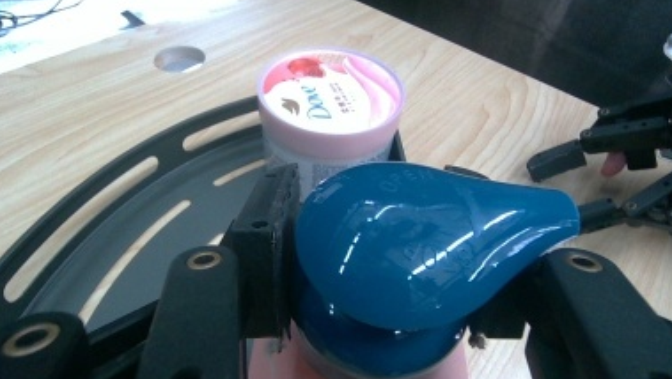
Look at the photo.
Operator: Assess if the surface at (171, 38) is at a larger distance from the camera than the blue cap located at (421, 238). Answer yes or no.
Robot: Yes
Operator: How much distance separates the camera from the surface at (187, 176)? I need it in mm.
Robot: 282 millimetres
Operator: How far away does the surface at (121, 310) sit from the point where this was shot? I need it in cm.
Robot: 21.4 centimetres
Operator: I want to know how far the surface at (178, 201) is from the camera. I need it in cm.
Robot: 26.7 centimetres
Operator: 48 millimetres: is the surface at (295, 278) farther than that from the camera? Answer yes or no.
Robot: Yes
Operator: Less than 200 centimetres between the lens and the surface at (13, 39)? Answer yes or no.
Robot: Yes
